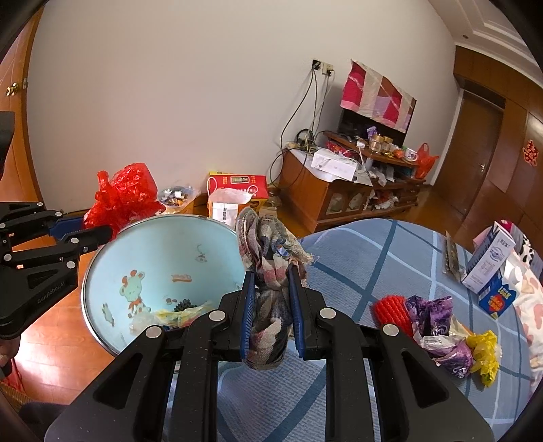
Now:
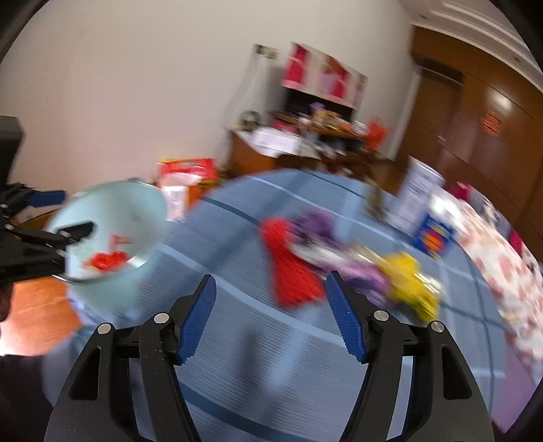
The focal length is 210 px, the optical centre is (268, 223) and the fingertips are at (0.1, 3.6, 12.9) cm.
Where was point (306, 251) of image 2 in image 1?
[423, 335]
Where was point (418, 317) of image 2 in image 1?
[482, 381]
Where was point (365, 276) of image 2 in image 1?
[462, 356]
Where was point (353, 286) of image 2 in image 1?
[452, 366]
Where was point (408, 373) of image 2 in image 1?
out of view
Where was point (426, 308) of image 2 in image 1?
[491, 375]
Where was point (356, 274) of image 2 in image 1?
[456, 356]
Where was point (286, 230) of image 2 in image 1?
[403, 311]
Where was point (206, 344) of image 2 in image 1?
out of view
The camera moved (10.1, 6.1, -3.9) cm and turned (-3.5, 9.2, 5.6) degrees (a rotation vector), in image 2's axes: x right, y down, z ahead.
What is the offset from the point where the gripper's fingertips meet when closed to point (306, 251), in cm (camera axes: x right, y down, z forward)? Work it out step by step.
Same point in image 1: (423, 335)
Lens distortion: too large to triangulate
Estimated depth ≈ 20.4 cm
Right of the camera = (x - centre x) × depth / focal length = (306 - 268) × 20.4 / 210 = 3.7 cm
Down from the camera = (y - centre y) × depth / focal length = (251 - 223) × 20.4 / 210 = 2.7 cm
Offset = (right, down, depth) - fingertips = (3.7, 2.7, 20.4) - (0.1, 3.6, 12.9) = (3.6, -0.9, 7.5) cm
If I closed now, would that point be between the fingertips? no
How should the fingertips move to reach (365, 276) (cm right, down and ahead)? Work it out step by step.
Same point in image 1: (462, 356)
Lens distortion: too large to triangulate
Estimated depth ≈ 19.3 cm
Right of the camera ≈ 9.9 cm
Down from the camera ≈ 5.4 cm
Offset = (right, down, depth) - fingertips = (9.9, 5.4, 19.3) - (0.1, 3.6, 12.9) = (9.8, 1.8, 6.4) cm
If I closed now, would that point be between the fingertips? no
